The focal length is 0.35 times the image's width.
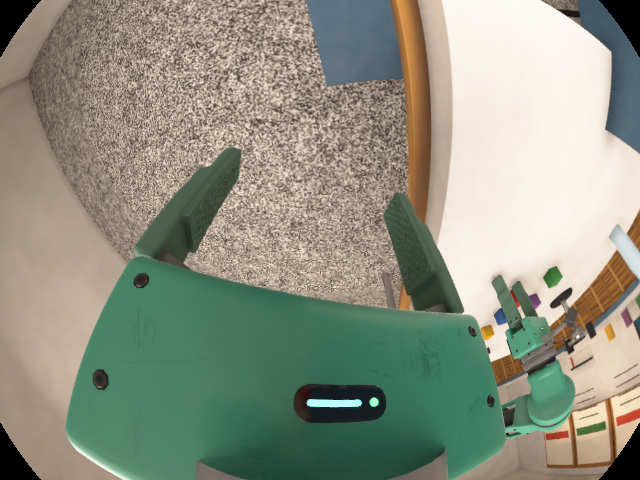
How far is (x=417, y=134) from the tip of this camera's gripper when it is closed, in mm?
151

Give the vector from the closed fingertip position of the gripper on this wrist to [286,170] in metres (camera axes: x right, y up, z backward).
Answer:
(-0.158, 0.293, -0.871)

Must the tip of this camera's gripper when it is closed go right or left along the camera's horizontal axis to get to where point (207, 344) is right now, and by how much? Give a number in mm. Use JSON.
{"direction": "left", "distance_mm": 20}

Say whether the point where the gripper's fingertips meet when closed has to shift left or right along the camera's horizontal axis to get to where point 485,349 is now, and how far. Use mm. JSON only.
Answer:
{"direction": "right", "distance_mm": 55}

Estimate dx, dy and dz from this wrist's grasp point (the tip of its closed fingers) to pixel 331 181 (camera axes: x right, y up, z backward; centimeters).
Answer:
(5.7, 24.7, -91.1)

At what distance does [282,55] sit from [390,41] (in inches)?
22.65

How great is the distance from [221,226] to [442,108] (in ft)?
4.274

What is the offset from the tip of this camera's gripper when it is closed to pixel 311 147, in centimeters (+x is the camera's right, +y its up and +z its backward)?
(-3.7, 37.6, -79.2)

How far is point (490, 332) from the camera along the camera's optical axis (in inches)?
17.78

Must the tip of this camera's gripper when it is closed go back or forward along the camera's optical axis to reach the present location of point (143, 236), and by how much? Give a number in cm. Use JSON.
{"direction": "back", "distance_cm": 8.2}

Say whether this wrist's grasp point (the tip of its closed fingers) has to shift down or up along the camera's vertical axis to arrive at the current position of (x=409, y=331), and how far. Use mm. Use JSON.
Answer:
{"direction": "down", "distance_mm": 61}

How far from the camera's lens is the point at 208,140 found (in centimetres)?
88.7

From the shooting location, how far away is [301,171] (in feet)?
3.336

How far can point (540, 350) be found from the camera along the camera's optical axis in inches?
7.26

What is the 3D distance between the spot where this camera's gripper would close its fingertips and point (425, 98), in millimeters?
161

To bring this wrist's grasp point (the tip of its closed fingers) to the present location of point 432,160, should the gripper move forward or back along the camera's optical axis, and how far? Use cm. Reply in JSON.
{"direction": "forward", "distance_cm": 8.1}

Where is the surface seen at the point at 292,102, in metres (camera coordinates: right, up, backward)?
(-0.113, 0.567, -0.791)

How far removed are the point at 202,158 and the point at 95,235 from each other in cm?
142.3

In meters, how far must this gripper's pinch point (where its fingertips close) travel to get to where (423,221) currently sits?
0.213

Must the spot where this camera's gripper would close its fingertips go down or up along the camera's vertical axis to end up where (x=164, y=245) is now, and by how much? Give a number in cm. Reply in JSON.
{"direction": "down", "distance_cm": 3.9}
